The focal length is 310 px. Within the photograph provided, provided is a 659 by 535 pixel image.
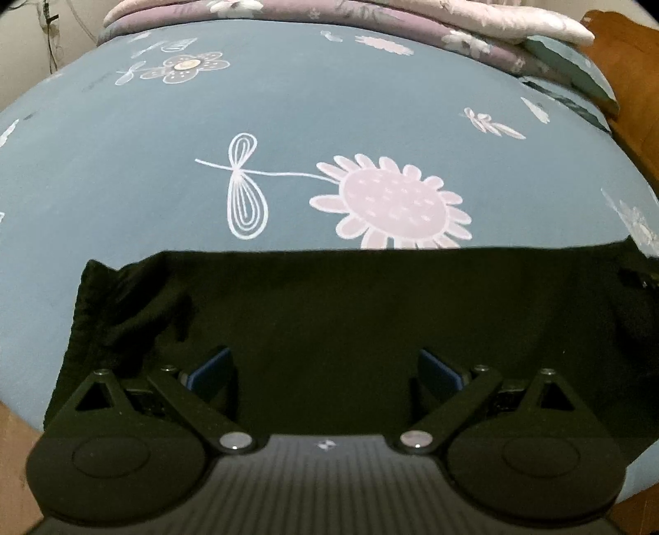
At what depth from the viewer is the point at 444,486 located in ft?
0.148

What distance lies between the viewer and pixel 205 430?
0.213 ft

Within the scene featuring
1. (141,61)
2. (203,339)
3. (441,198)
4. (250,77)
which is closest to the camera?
(203,339)

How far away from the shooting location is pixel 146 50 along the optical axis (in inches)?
20.14

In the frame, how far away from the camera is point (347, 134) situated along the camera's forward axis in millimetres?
309

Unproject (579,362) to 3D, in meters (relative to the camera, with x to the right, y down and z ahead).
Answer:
(0.206, 0.069, 0.179)

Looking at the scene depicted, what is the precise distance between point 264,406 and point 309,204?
0.158m

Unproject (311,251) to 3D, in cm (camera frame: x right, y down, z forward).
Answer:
(-0.9, -1.7, 19.4)

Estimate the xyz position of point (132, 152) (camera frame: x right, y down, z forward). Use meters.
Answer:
(-0.211, -0.138, 0.267)

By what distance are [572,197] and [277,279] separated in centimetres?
42.3

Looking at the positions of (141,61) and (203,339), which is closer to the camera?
(203,339)

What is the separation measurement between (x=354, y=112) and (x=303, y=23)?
65.0 centimetres

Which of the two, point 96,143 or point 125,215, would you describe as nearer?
point 125,215

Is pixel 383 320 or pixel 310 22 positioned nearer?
pixel 383 320

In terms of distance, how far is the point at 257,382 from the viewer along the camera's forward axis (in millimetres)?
158

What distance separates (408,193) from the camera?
266mm

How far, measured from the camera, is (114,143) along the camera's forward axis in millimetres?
276

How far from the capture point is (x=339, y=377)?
164 mm

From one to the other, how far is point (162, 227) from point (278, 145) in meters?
0.141

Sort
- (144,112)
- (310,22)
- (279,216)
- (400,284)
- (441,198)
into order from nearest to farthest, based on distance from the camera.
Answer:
(400,284), (279,216), (441,198), (144,112), (310,22)

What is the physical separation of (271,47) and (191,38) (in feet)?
0.893

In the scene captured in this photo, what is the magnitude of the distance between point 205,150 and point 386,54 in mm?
505

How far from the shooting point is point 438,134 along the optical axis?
13.38 inches
